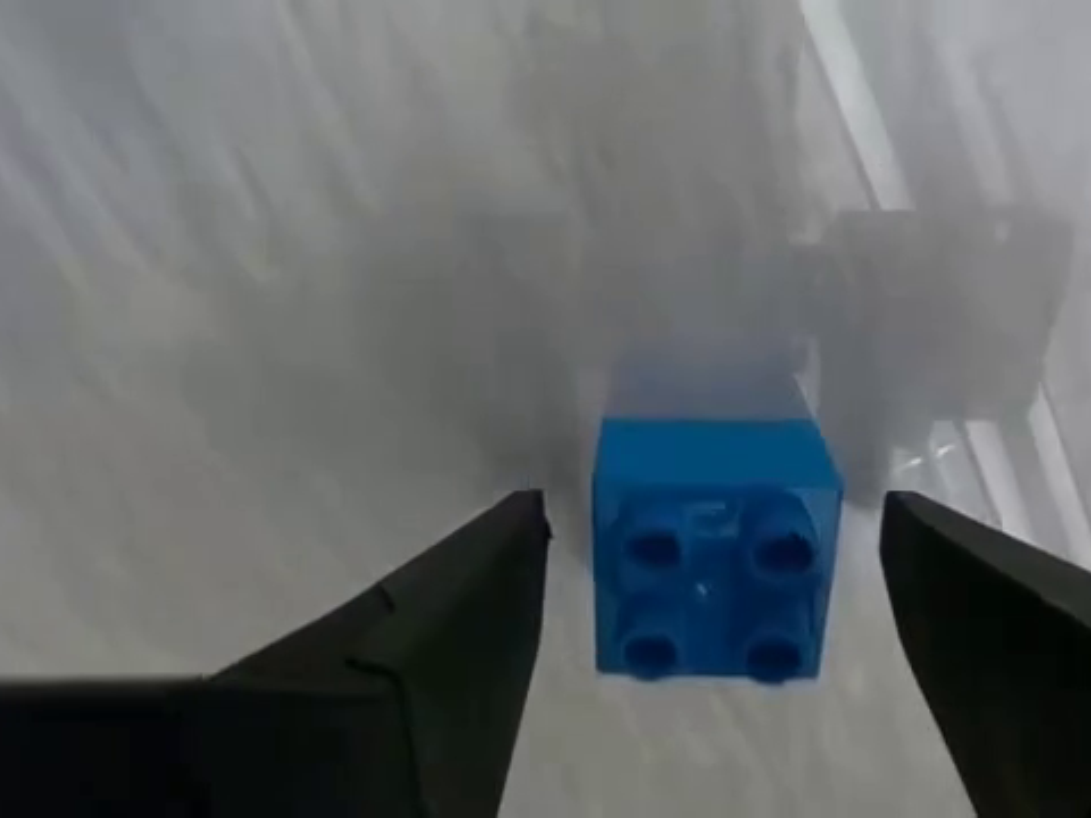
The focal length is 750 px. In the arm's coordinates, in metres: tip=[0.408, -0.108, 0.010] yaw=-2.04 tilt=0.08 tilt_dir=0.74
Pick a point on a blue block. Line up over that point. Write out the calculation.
Blue block: at (712, 546)
Going straight down, the gripper lands at: (713, 538)
Offset right in the picture ~ 0.000 m
Offset up in the picture ~ 0.004 m
Picture right, in the arm's axes = (cos(yaw), sin(yaw)) = (cos(-2.04), sin(-2.04)) = (-0.452, -0.892)
Picture up, in the arm's axes = (-sin(yaw), cos(yaw)) = (0.892, -0.452)
Move = offset right * picture right + offset up * picture up = 0.000 * (-0.452, -0.892) + 0.004 * (0.892, -0.452) = (0.004, -0.002) m
Goal = tip + move = (0.408, -0.108) + (0.004, -0.002) = (0.412, -0.110) m
Distance to move = sqrt(0.004**2 + (-0.002)**2) = 0.004 m
Lined up before the move (within 0.02 m)? 0.004 < 0.02, so yes
